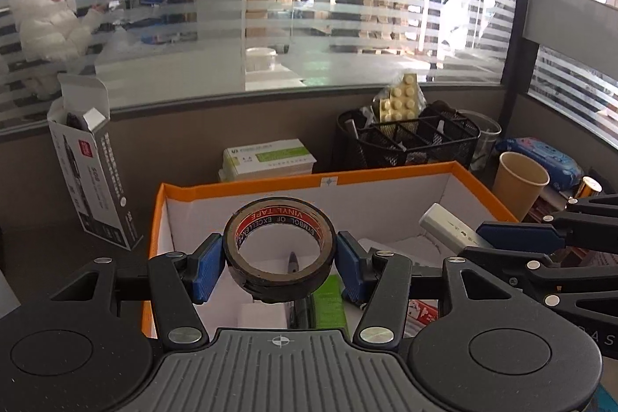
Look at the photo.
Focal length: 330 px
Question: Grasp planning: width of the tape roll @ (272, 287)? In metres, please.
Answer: Approx. 0.047 metres.

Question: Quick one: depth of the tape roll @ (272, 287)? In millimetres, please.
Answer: Approx. 125 millimetres.

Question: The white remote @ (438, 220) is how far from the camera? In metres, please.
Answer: Approx. 0.175 metres.

